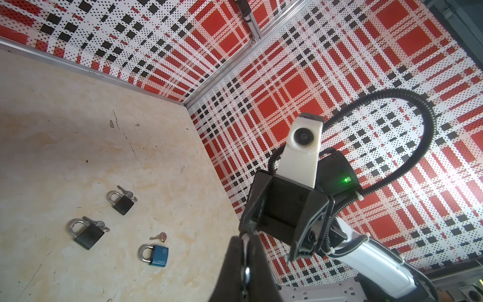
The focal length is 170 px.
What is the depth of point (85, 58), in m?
0.491
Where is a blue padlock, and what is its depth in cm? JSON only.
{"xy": [158, 259], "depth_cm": 37.4}
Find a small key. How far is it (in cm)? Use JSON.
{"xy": [161, 236], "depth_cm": 41.7}
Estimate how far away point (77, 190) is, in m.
0.328
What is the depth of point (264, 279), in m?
0.064
